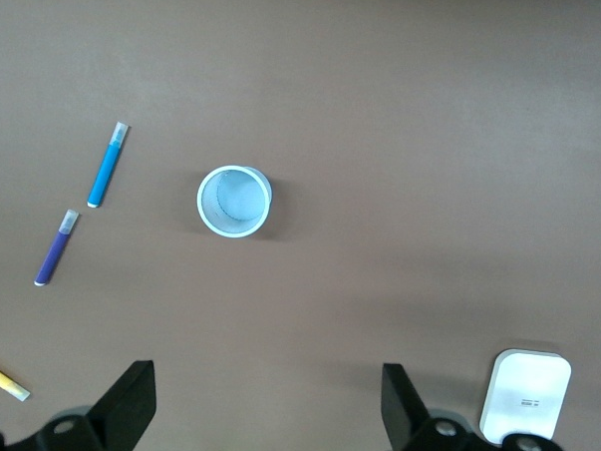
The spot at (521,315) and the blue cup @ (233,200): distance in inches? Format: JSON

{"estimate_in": 19.5}

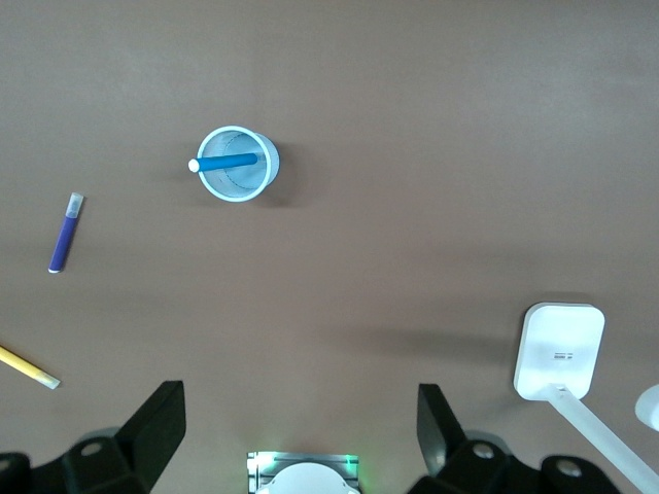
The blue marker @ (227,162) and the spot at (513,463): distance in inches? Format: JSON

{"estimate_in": 18.1}

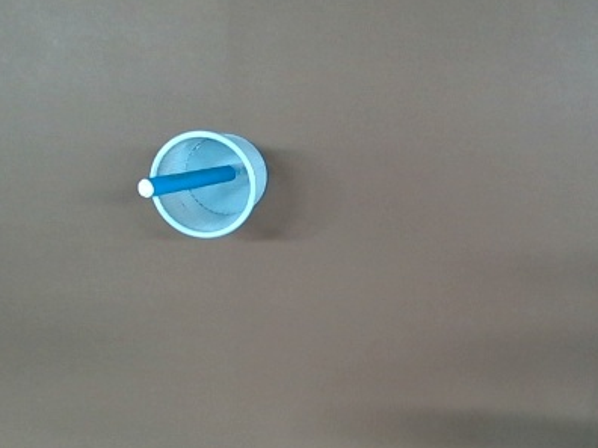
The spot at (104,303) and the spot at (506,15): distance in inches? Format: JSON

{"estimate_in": 19.7}

